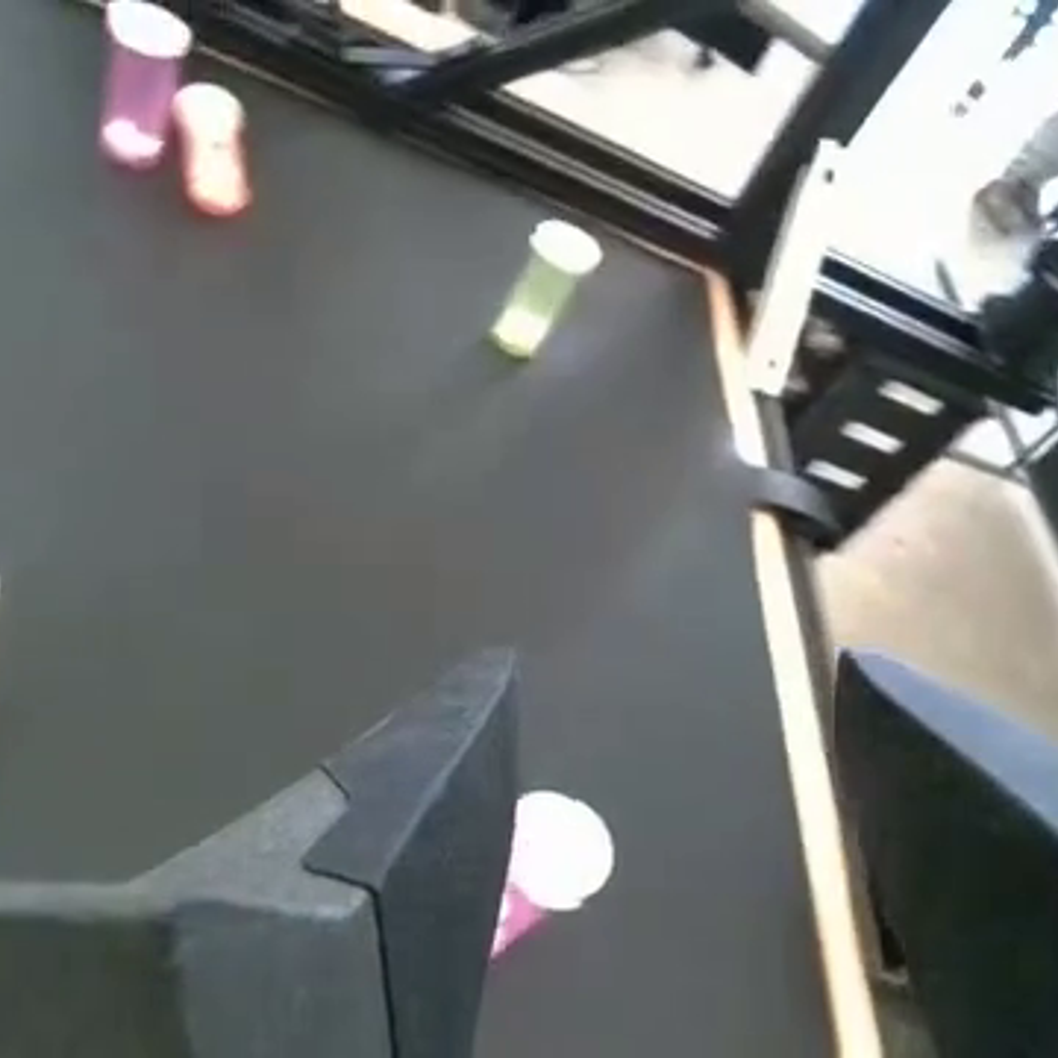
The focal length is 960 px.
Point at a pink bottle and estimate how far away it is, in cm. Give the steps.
Location: (136, 101)
Edges: (106, 82), (176, 85)
Apparent size = √((176 − 106)² + (85 − 82)²) = 70 px
Real size ≈ 2.8 cm
Depth = focal length × real size / apparent size = 960 × 2.8 / 70 = 38.4 cm
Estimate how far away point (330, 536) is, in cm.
34.1
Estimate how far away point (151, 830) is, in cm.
25.3
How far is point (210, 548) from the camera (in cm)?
31.6
